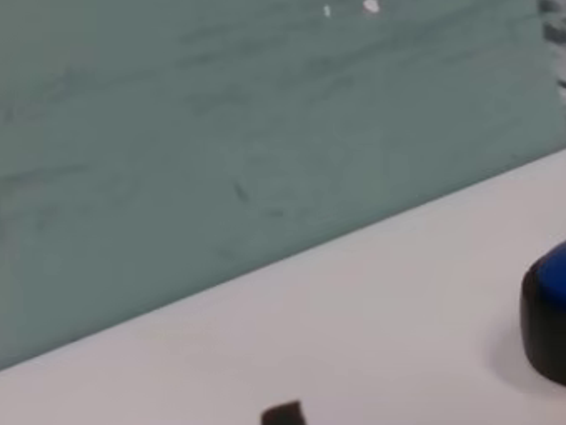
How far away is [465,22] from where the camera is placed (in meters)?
0.591

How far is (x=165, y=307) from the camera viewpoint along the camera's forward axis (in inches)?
22.49

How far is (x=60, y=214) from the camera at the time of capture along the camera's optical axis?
1.799 feet

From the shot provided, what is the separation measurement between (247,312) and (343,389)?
119mm

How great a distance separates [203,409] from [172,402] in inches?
0.90

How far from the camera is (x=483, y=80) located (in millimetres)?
603

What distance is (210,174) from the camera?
0.567m

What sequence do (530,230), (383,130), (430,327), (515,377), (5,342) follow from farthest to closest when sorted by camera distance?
(383,130) → (5,342) → (530,230) → (430,327) → (515,377)

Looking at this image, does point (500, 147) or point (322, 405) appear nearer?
point (322, 405)

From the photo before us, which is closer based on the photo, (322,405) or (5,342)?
(322,405)

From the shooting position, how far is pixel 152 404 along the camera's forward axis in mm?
459

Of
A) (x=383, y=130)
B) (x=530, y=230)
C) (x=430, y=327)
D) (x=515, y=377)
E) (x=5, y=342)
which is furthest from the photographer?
(x=383, y=130)

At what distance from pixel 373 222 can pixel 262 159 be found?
0.081 m

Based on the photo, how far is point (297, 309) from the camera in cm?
51.3

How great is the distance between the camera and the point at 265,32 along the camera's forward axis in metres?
0.559

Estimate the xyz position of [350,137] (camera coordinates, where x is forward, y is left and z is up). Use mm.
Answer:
(586, -40, 44)

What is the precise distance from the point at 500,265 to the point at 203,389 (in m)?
0.155

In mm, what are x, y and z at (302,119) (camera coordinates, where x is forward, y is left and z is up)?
(576, -11, 54)

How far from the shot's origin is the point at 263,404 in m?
0.426

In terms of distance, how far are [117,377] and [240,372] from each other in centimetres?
7.4

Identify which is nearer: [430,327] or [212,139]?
[430,327]

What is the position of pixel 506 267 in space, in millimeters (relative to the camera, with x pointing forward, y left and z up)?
(485, -108, -26)

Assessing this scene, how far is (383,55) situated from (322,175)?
0.257ft
